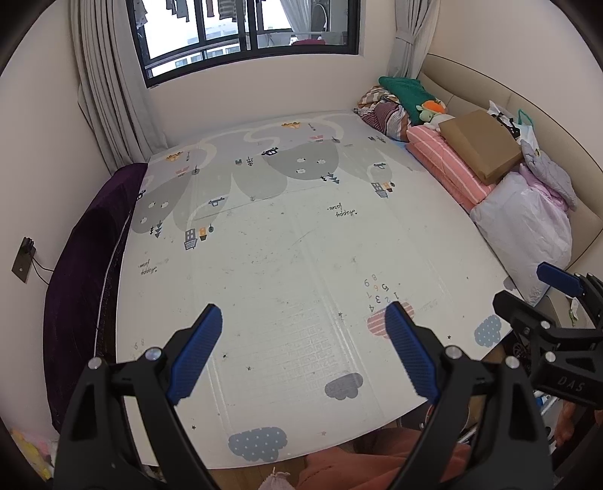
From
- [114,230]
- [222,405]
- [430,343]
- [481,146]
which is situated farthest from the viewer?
[114,230]

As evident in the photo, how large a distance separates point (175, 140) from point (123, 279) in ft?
3.630

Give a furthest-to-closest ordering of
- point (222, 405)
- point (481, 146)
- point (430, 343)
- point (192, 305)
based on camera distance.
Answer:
point (481, 146) → point (192, 305) → point (222, 405) → point (430, 343)

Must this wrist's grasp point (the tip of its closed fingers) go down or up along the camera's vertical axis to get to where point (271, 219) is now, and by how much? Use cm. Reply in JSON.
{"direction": "up", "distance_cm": 13.1}

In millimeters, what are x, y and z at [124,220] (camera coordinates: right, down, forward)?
(-909, -122, 919)

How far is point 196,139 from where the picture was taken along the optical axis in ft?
4.513

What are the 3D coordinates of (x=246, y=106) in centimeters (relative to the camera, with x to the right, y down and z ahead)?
(-39.3, -96.5, 137.3)

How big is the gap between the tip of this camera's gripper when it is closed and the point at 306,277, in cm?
60.9

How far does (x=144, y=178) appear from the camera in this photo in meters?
1.158

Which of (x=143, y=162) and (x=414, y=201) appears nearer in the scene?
(x=414, y=201)

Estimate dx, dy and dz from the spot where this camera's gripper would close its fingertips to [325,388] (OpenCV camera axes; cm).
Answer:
(6.0, 34.8, 39.7)

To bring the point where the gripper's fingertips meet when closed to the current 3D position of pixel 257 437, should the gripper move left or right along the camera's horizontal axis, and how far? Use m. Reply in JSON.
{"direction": "left", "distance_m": 0.119}

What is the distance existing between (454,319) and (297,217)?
2.239 ft

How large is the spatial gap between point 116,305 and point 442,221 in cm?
140.8

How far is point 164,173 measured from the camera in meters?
1.151

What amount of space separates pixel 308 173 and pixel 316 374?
0.842 m

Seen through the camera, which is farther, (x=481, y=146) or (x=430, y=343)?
(x=481, y=146)

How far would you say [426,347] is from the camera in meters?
0.079

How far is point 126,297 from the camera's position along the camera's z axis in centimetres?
68.3

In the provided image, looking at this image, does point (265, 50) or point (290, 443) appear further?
point (265, 50)

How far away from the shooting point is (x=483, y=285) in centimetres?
68.3

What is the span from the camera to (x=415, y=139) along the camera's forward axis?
1089 millimetres

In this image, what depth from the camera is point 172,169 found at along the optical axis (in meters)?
1.166

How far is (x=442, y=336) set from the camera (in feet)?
1.934

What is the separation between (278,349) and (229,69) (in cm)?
159.7

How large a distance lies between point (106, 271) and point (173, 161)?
2.695 feet

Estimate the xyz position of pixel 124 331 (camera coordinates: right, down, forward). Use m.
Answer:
(-0.638, 0.313, 0.601)
